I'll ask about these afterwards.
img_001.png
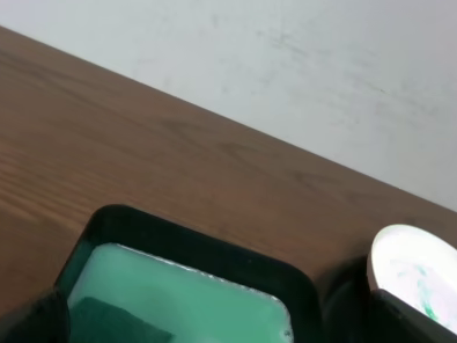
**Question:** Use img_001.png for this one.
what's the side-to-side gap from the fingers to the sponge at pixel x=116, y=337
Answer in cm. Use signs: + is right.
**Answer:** -6.4

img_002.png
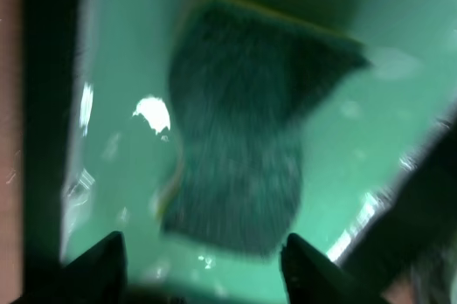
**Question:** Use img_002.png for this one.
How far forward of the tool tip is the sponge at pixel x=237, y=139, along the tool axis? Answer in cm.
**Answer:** 4.4

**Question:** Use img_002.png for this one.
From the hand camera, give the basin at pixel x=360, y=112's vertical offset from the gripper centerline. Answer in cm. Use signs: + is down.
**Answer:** -2.7

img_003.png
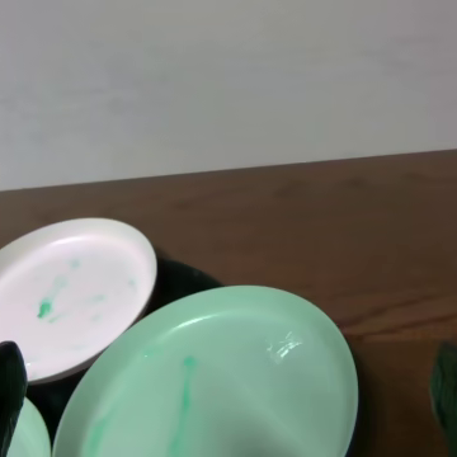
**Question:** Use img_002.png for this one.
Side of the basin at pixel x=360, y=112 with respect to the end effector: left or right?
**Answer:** right

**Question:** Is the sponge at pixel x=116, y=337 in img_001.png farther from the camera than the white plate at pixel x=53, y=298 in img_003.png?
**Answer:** no

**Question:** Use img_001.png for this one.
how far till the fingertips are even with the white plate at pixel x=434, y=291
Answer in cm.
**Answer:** 23.9

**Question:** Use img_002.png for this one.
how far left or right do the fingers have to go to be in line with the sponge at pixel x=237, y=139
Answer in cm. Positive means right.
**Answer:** +1.6

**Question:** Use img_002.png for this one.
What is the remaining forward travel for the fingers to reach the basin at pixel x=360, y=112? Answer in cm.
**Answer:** 6.2

